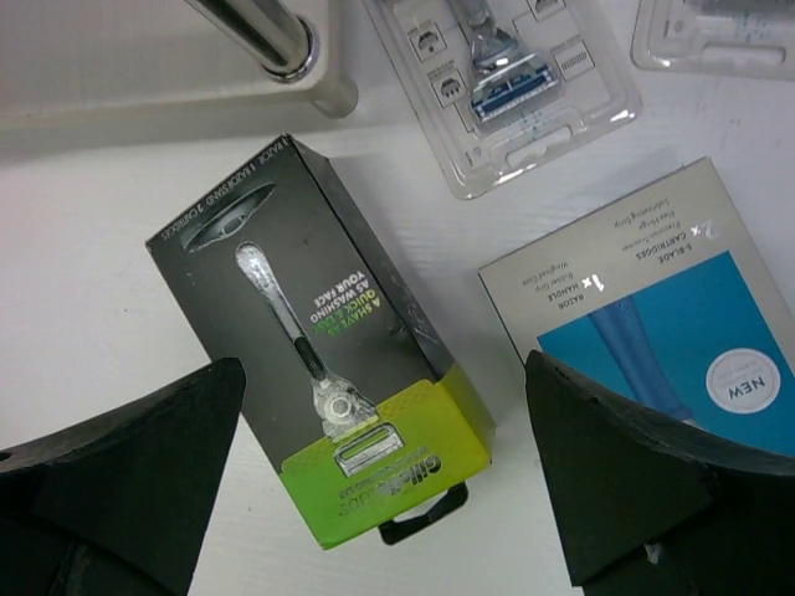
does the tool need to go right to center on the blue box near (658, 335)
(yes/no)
yes
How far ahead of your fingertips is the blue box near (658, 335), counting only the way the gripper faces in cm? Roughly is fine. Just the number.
5
